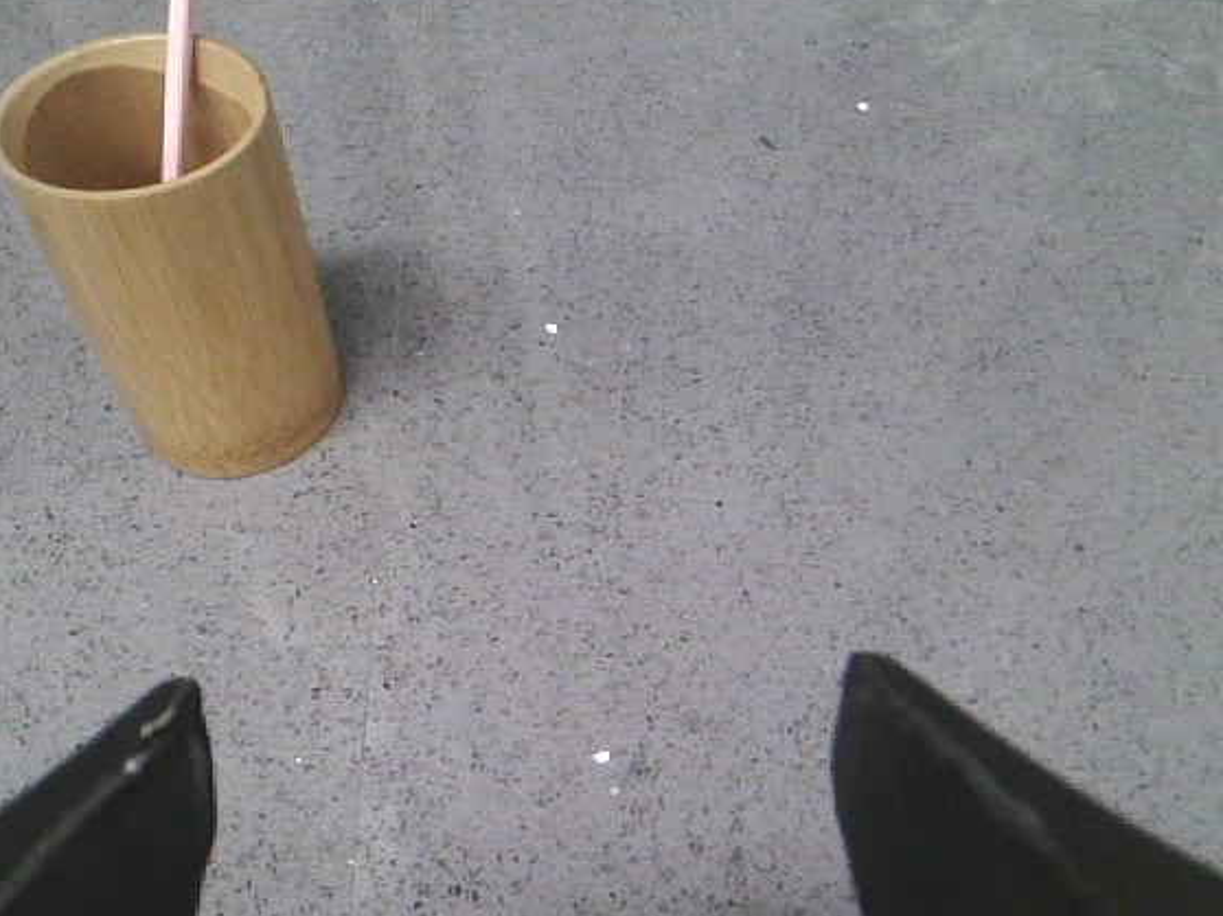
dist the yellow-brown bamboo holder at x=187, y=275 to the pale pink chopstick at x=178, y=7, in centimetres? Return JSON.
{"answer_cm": 8.4}
